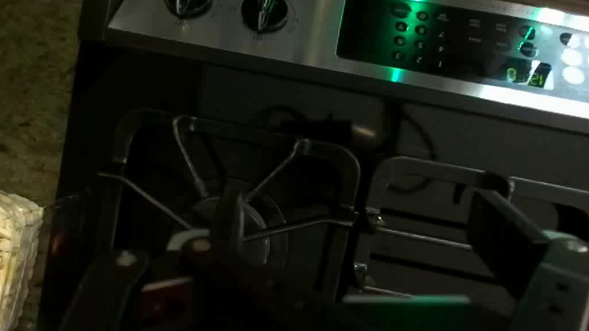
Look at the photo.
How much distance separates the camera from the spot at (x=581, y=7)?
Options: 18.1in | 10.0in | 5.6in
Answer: 18.1in
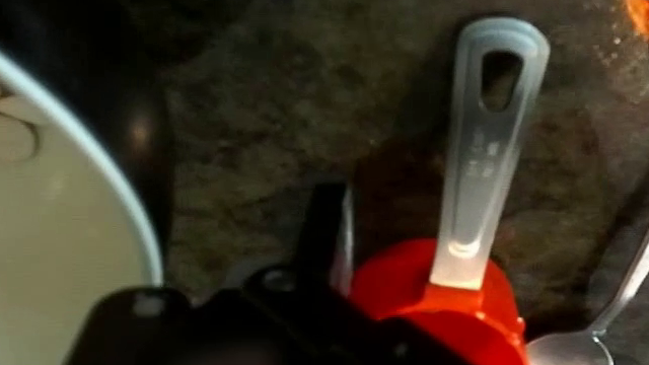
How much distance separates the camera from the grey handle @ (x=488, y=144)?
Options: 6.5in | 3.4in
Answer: 6.5in
